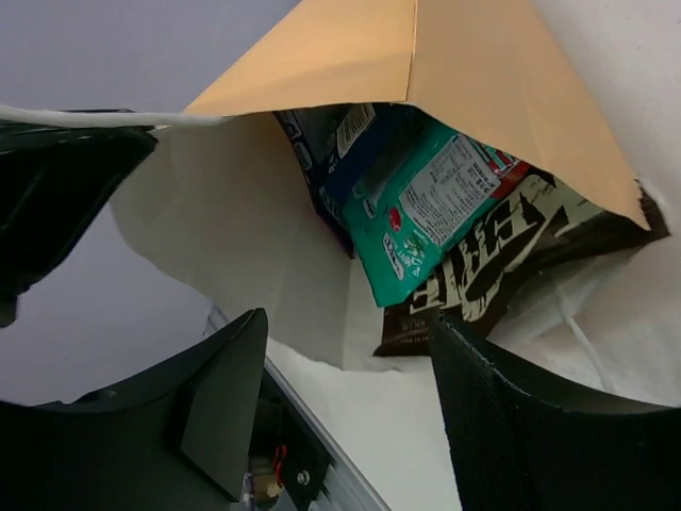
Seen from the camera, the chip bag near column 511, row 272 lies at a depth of 22 centimetres.
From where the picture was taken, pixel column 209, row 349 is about 10 centimetres away.
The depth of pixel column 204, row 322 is 72 centimetres.
